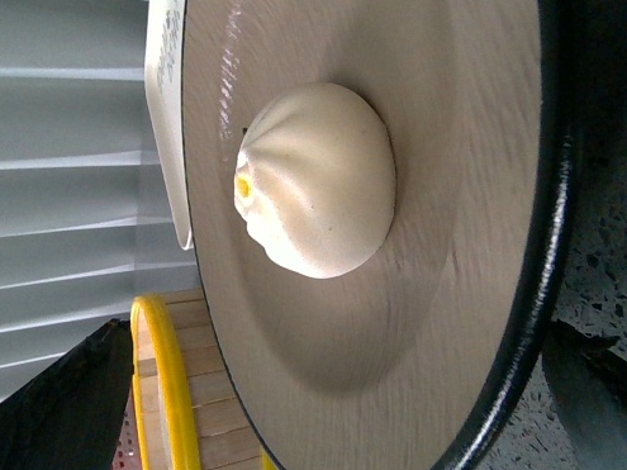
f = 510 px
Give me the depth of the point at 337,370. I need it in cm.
Roughly 16cm.
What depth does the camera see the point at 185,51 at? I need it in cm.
It's roughly 24cm from the lens.
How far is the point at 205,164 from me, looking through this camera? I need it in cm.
It's 25cm away.
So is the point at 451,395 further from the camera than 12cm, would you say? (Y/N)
N
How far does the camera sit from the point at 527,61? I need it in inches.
Looks like 3in.
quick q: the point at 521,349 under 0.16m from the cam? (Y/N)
Y
